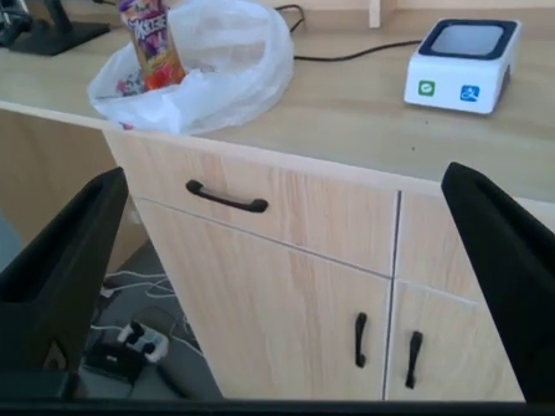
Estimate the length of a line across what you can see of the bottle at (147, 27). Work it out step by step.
Real size ~ 4.7 cm
Opposite edges: (131, 32), (167, 22)
Size in pixels = sqrt((167 - 131)**2 + (32 - 22)**2) = 37 px
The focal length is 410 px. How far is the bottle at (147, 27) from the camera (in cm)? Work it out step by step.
Depth = focal length * real size / size in pixels = 410 * 4.7 / 37 = 52.1 cm
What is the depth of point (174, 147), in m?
0.54
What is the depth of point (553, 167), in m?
0.36
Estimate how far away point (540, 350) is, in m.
0.08
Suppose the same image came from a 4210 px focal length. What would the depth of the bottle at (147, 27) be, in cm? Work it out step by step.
Depth = focal length * real size / size in pixels = 4210 * 4.7 / 37 = 534.8 cm
